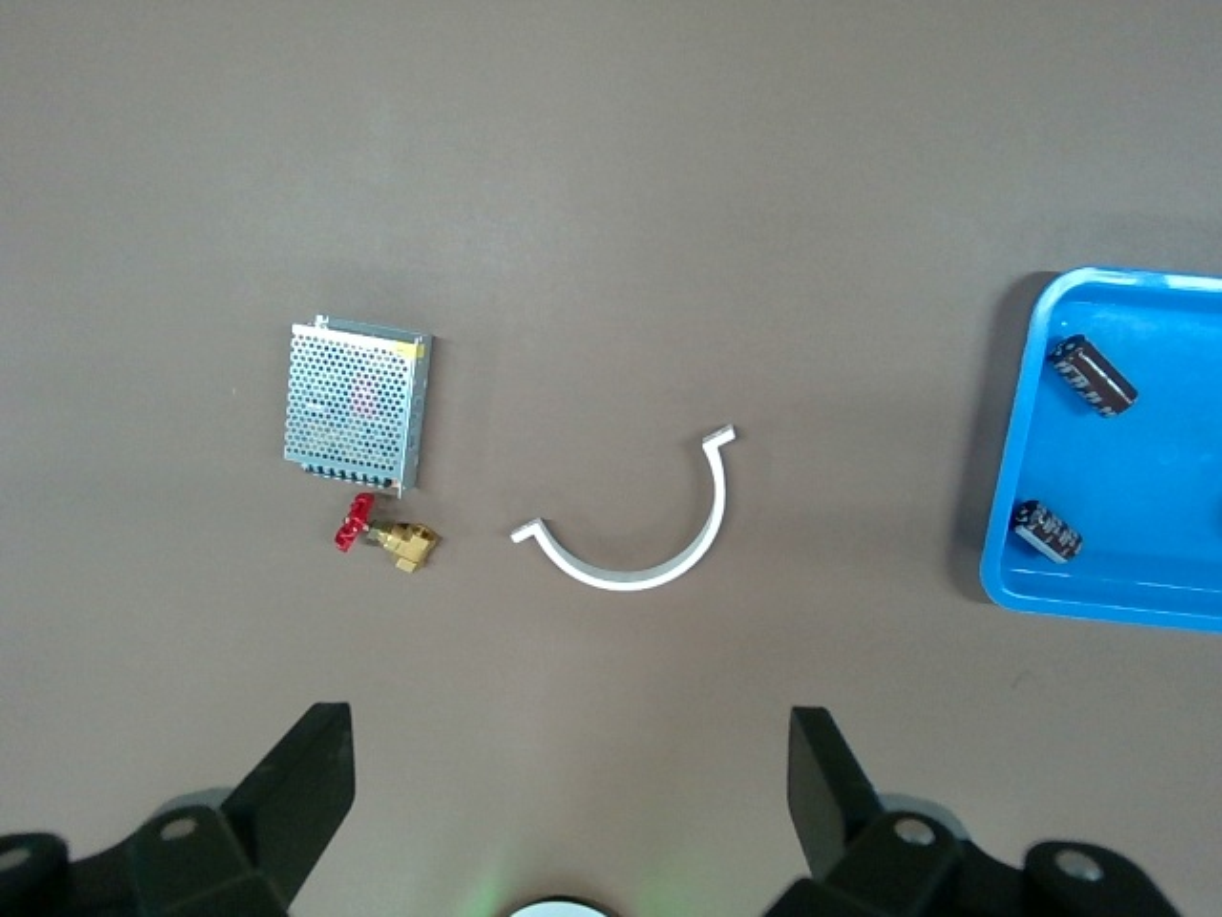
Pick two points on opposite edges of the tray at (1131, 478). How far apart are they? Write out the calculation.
Actual span: about 26.3 cm
Opposite edges: (1099, 618), (1131, 270)
Span in the image = sqrt((1131 - 1099)^2 + (618 - 270)^2) = 349 px
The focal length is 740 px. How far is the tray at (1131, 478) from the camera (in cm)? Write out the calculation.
Depth = focal length * actual span / span in the image = 740 * 26.3 / 349 = 55.8 cm
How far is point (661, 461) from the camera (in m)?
0.606
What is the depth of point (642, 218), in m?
0.566
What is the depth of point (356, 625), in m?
0.659
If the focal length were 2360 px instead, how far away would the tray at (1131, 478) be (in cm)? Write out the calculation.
Depth = focal length * actual span / span in the image = 2360 * 26.3 / 349 = 177.8 cm
